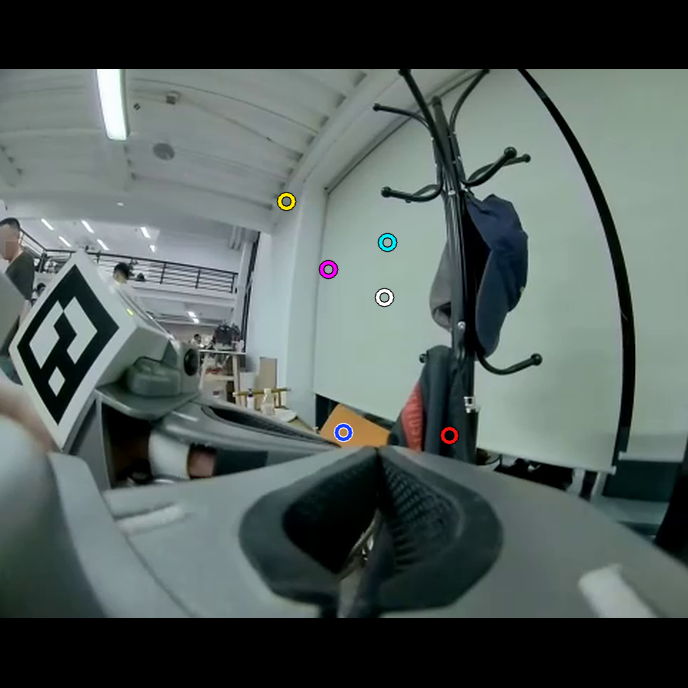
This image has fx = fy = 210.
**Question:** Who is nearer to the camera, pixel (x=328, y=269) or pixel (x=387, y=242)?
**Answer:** pixel (x=387, y=242)

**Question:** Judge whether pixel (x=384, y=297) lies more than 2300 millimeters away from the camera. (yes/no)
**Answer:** no

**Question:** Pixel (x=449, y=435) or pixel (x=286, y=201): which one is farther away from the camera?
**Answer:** pixel (x=286, y=201)

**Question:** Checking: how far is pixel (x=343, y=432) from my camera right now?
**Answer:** 815 millimeters

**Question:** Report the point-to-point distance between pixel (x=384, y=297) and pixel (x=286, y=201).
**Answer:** 1989 millimeters

